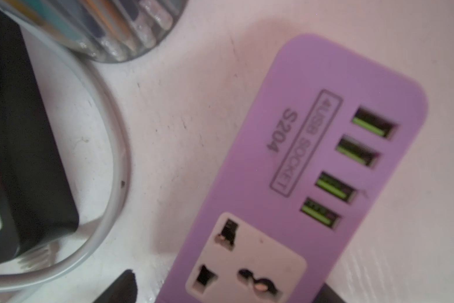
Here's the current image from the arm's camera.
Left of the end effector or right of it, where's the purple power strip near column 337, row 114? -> right
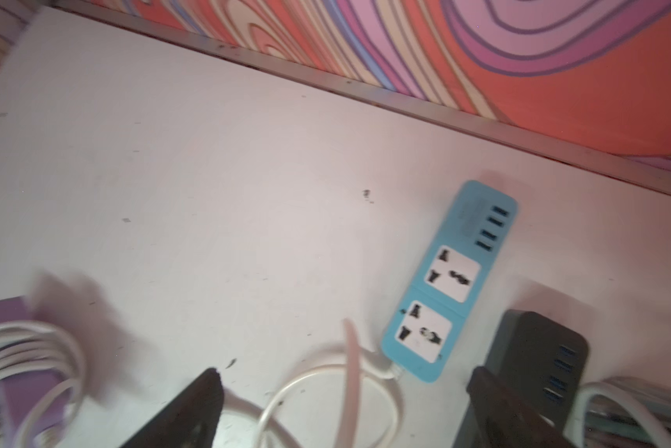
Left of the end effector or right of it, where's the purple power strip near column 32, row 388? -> left
